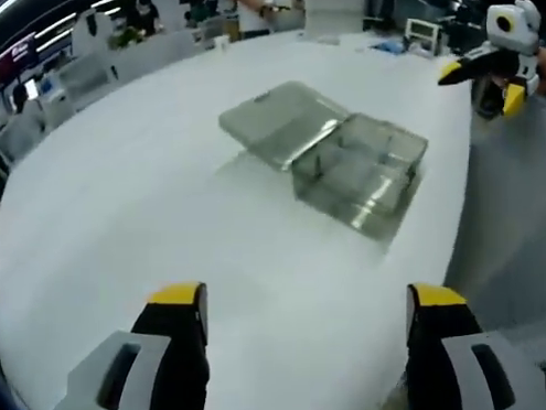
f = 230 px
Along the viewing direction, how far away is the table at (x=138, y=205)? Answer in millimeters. about 292 millimeters
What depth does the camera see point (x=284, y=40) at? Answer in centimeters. about 103.2 centimeters
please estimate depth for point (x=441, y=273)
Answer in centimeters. about 18.8 centimeters
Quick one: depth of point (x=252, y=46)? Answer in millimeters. about 955 millimeters
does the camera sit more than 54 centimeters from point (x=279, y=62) yep
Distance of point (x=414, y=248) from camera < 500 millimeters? yep
